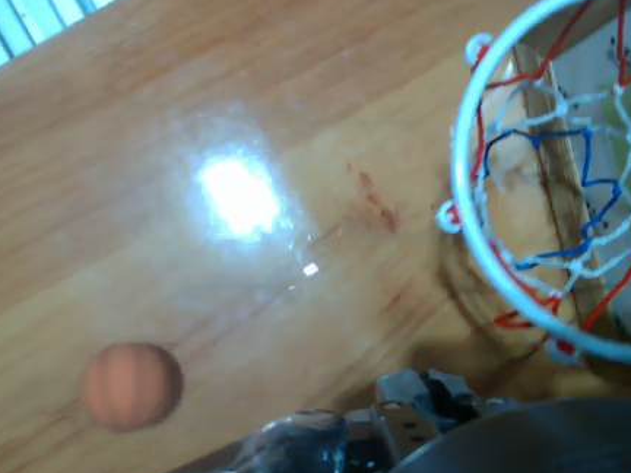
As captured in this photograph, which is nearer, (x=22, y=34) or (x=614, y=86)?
(x=614, y=86)

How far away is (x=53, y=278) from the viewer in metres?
0.488

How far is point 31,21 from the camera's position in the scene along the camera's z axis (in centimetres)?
49.9

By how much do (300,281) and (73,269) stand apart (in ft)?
0.552

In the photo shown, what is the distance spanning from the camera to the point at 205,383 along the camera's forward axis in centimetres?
48.7

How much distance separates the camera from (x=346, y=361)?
1.607ft

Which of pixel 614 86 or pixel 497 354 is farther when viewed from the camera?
pixel 497 354

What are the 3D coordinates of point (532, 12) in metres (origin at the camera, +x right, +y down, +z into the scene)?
(0.079, -0.081, 0.243)

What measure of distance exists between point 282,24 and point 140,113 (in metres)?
0.125

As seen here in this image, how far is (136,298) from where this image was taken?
0.489 metres

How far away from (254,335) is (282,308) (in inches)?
1.12

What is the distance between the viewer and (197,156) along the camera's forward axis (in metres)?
0.494

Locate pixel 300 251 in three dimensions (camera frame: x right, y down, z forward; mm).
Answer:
(-11, 11, 493)

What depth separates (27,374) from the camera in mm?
484

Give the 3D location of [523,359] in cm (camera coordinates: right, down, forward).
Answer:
(15.4, 9.1, 49.2)

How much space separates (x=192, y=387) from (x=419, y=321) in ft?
0.577

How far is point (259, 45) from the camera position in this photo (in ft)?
1.634

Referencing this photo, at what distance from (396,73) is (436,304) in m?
0.175

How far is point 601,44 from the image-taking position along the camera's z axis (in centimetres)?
40.6

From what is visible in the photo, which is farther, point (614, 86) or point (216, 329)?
point (216, 329)

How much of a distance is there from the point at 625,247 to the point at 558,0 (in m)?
0.240
